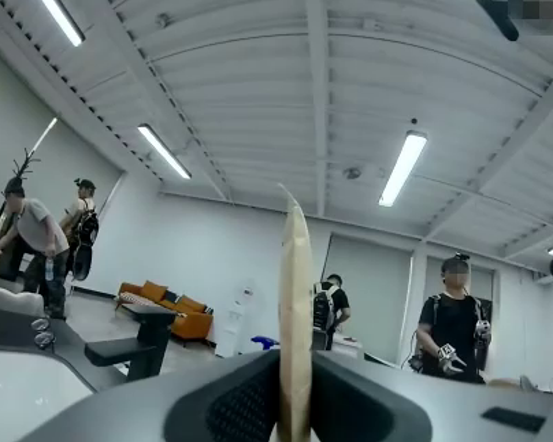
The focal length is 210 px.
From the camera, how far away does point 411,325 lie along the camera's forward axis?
8.990ft

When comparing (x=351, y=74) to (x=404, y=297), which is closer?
(x=351, y=74)

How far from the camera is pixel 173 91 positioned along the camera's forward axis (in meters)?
2.237

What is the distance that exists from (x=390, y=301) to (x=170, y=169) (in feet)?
16.179

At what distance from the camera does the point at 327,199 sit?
136.54 inches

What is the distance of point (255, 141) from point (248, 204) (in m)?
1.519

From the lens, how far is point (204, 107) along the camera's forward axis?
238.9cm

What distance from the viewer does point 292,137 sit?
2480 millimetres

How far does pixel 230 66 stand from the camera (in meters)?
1.819

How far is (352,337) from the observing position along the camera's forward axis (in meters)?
2.911

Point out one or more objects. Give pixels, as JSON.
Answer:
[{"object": "pale toothbrush", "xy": [296, 346]}]

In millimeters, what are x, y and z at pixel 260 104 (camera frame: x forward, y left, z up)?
(2170, 182, 1277)

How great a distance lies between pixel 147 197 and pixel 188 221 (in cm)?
124.7

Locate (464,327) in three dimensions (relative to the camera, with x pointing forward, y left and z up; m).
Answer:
(1.044, -1.395, -0.746)

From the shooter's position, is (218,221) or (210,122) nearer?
(210,122)

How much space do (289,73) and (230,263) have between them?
3.005 m

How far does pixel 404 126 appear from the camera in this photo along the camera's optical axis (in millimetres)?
1798

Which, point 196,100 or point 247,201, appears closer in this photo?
point 196,100
